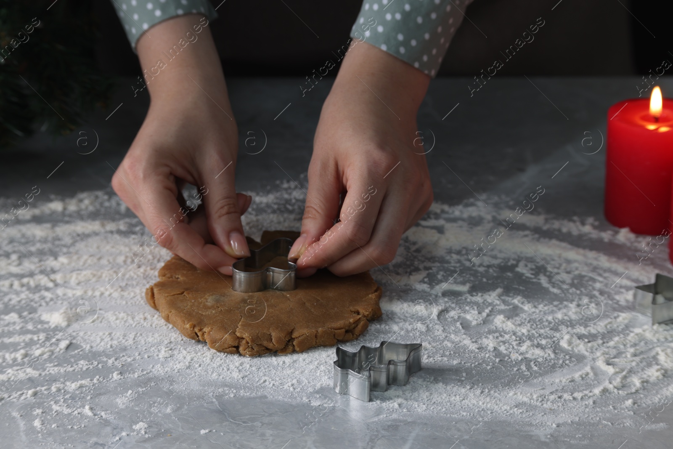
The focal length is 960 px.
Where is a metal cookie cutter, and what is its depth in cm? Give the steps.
Location: (375, 368)
Edges: (335, 380), (420, 355)
Span in the image = sqrt((420 - 335)^2 + (380 - 355)^2) = 89 px
Actual span ≈ 5.6 cm
Distance from the camera = focal length * actual span / span in the image = 960 * 5.6 / 89 = 60.4 cm
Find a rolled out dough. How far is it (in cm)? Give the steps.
Location: (264, 309)
Edges: (147, 299), (379, 314)
Span in the image = sqrt((379 - 147)^2 + (314 - 299)^2) = 232 px
Actual span ≈ 15.9 cm
Distance from the camera = focal length * actual span / span in the image = 960 * 15.9 / 232 = 65.8 cm
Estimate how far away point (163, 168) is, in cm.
68.2
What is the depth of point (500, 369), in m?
0.62
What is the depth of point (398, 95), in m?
0.71
